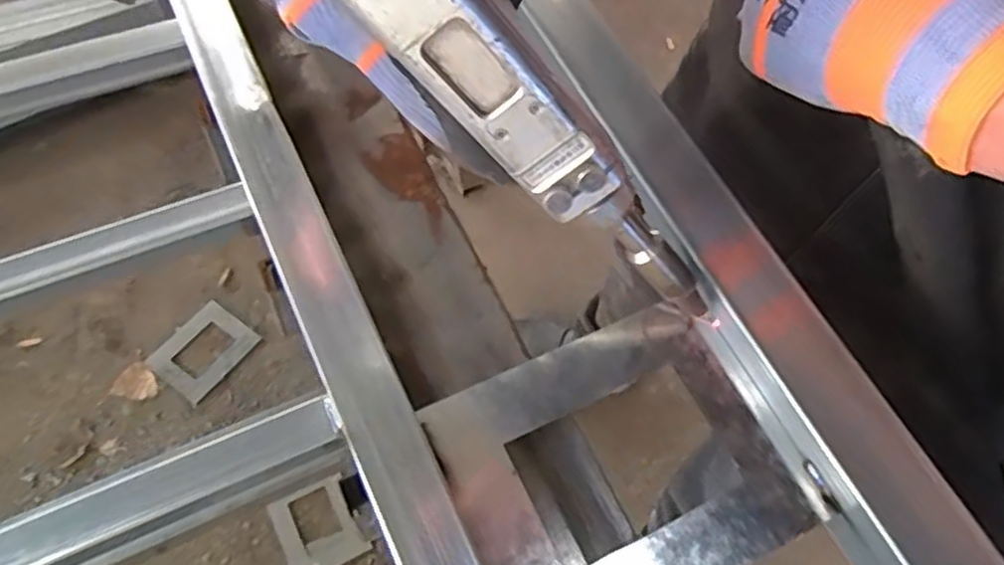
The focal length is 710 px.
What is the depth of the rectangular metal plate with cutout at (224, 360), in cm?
119.9
